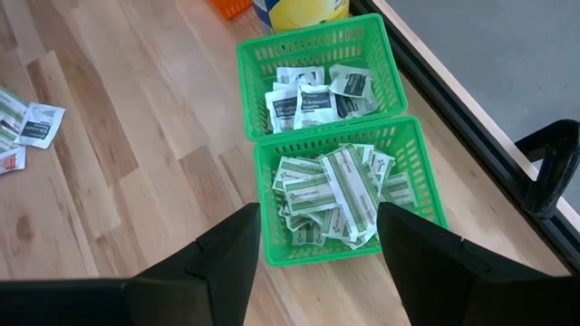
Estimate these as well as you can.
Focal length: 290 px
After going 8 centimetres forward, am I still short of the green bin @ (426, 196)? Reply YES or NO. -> YES
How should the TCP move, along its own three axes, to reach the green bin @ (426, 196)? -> 10.3 centimetres to the right, 6.2 centimetres down and 13.2 centimetres forward
